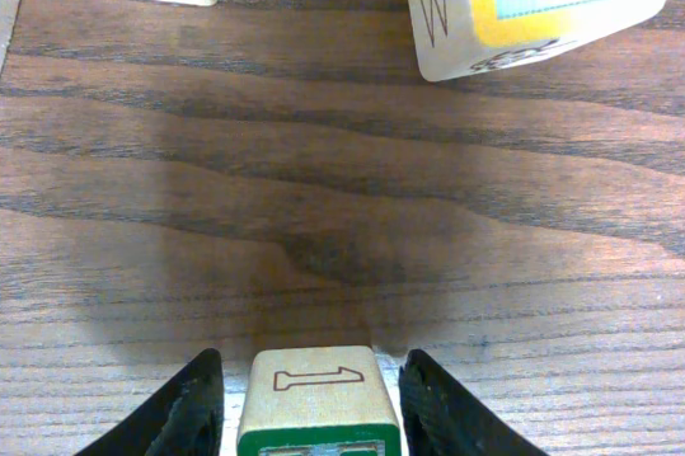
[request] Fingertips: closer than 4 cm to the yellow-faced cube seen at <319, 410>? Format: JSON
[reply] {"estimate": true}
